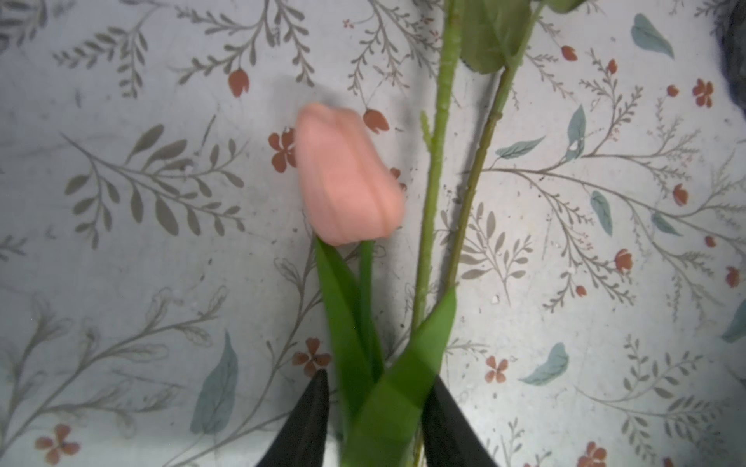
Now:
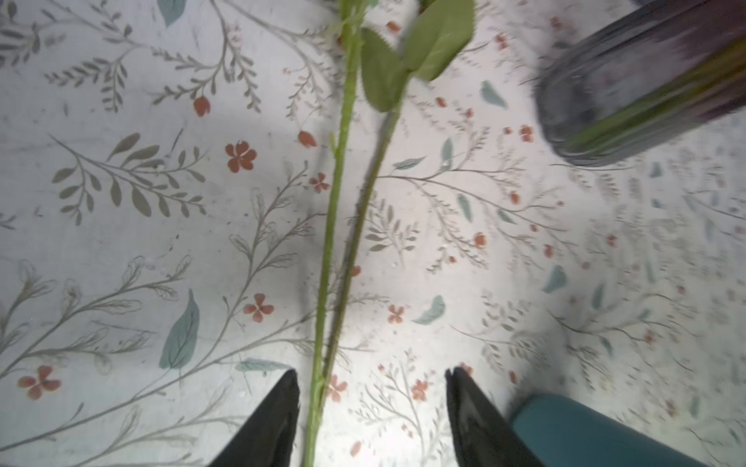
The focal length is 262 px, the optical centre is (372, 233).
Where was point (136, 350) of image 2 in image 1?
[164, 409]
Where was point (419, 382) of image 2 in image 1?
[527, 466]
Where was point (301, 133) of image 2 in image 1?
[367, 113]
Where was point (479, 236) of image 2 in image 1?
[623, 255]
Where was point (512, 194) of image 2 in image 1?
[676, 189]
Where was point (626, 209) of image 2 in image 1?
out of view
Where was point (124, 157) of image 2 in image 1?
[146, 158]
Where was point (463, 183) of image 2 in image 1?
[601, 175]
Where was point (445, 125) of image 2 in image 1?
[575, 88]
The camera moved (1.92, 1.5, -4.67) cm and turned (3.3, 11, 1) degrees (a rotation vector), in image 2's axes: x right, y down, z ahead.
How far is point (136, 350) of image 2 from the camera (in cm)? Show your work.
Same point in image 1: (164, 409)
Lens distortion: small, but non-square pixels can throw off triangulation
Depth by eye ≈ 12.2 cm
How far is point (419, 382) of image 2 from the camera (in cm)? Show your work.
Same point in image 1: (527, 466)
Lens distortion: small, but non-square pixels can throw off triangulation
Depth by eye ≈ 17.3 cm
